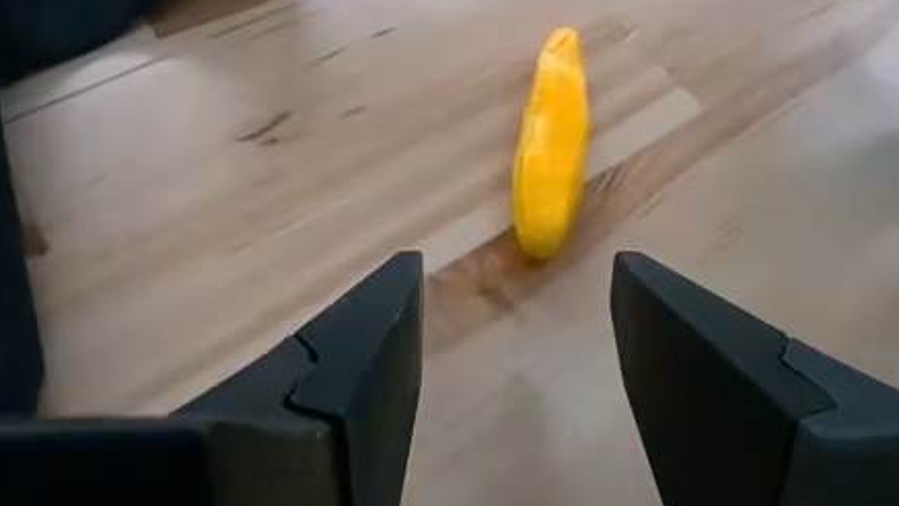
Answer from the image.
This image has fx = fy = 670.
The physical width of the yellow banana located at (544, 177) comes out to 1.5 cm.
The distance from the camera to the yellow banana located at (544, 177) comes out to 14.5 cm.
